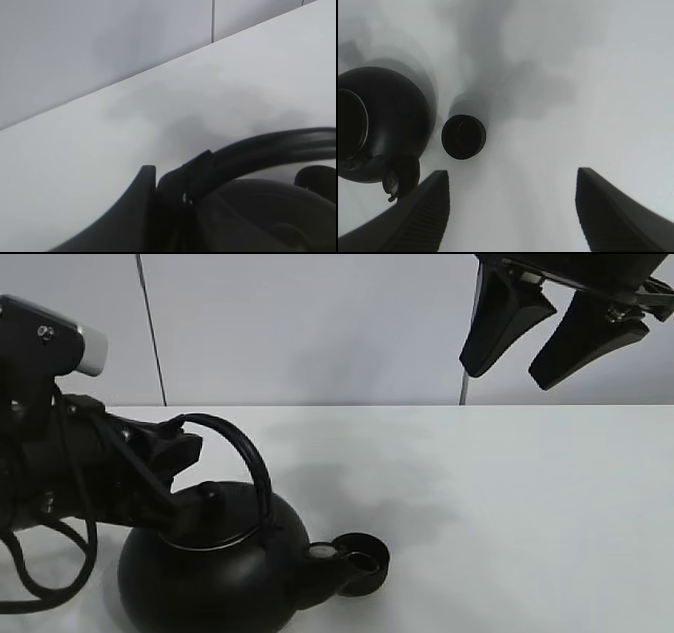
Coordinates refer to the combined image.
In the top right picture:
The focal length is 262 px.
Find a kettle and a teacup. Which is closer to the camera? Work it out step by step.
Kettle: pixel (382, 123), depth ≈ 26.2 cm
Teacup: pixel (463, 137), depth ≈ 31.1 cm
Comparison: 26.2 < 31.1
Closer: kettle
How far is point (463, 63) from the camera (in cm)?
32.3
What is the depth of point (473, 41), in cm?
31.8
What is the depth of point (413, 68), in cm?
34.4
